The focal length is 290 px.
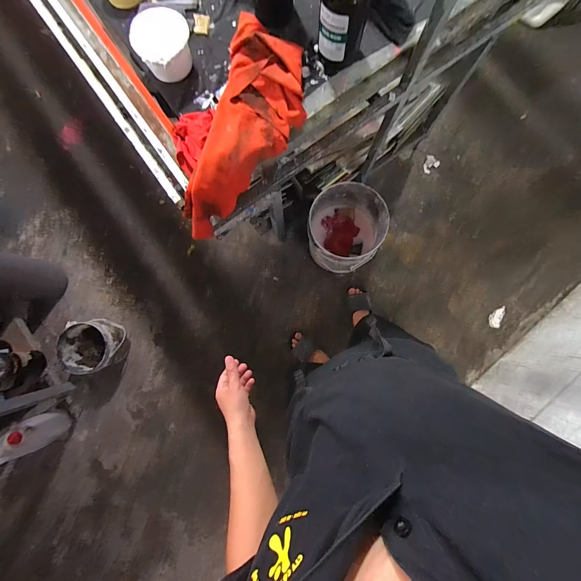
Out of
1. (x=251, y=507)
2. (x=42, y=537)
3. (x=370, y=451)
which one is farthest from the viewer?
(x=42, y=537)

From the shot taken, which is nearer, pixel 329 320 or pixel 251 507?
pixel 251 507

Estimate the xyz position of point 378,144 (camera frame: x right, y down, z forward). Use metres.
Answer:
(0.305, -0.508, 1.022)

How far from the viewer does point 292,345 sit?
54.12 inches

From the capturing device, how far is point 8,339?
1.18 meters

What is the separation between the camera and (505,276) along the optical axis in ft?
4.64

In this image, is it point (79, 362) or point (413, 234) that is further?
point (413, 234)

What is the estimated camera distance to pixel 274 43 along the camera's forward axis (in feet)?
1.99

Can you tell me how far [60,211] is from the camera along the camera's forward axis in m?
1.43

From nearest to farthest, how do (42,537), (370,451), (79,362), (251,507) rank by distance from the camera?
1. (370,451)
2. (251,507)
3. (79,362)
4. (42,537)

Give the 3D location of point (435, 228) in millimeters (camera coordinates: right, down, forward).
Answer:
(719, -306, 1461)

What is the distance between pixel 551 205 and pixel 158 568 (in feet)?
8.04

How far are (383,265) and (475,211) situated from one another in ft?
1.78

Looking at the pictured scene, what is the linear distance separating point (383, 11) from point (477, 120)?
113.2cm

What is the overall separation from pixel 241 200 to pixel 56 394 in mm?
1196

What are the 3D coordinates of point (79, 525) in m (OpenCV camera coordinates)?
(-0.963, 1.070, 1.340)

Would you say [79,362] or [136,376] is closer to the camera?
[79,362]

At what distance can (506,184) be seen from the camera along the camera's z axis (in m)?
1.46

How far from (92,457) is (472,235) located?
6.779ft

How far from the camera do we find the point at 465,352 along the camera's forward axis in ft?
4.39

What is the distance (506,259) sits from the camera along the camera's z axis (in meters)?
1.42

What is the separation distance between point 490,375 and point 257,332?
3.548ft

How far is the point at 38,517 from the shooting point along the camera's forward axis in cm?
133.4
